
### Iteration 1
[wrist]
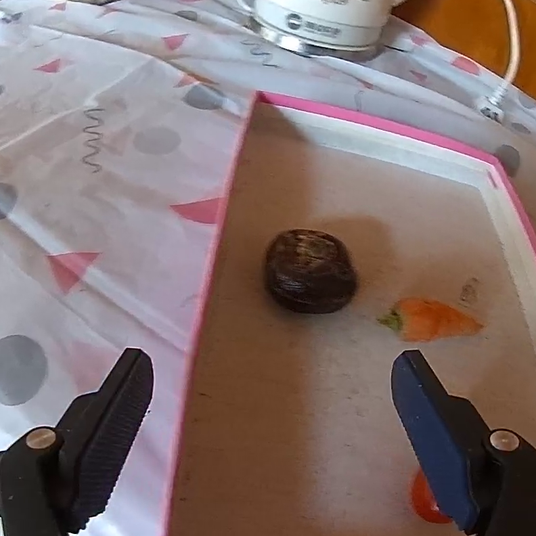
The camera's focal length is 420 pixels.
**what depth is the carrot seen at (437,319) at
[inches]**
The carrot seen at (437,319) sits about 7.0 in away.


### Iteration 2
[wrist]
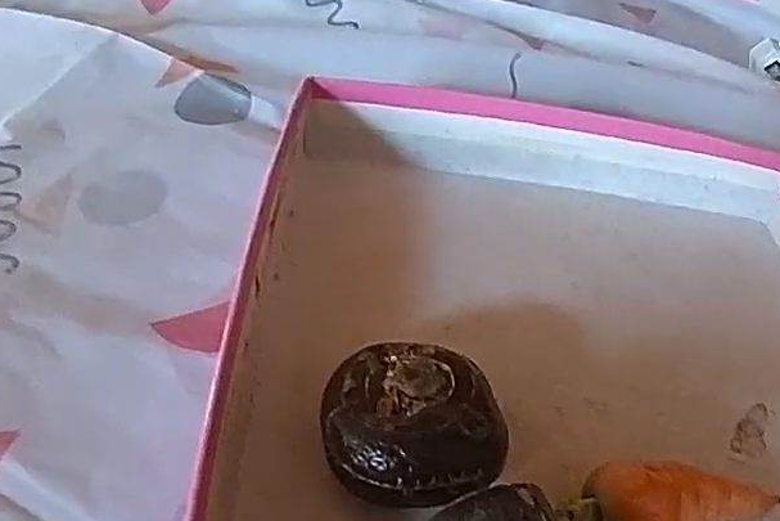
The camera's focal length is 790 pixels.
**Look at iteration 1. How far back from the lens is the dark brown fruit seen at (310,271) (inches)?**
That's 6.8 in.

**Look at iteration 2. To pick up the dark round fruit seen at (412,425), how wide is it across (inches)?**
It's about 1.6 in across.

